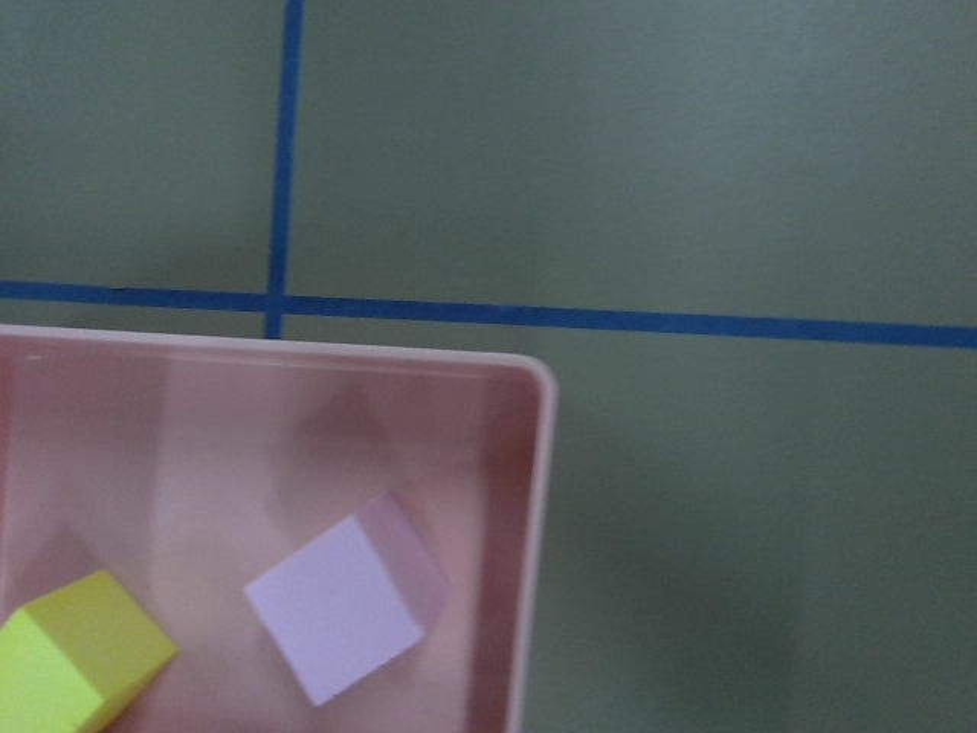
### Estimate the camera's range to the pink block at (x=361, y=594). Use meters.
0.312

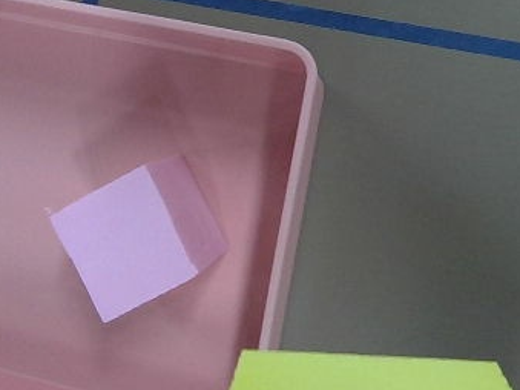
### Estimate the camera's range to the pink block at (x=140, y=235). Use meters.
0.368

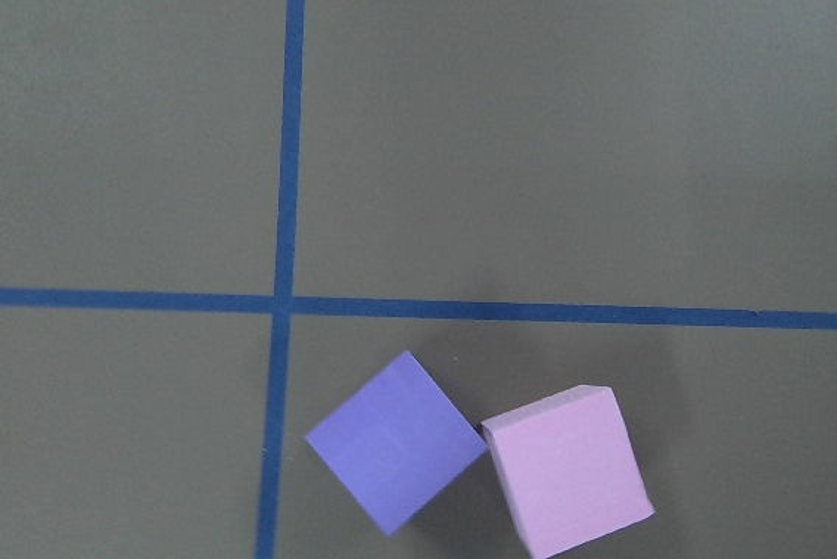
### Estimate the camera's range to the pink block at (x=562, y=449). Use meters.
0.283

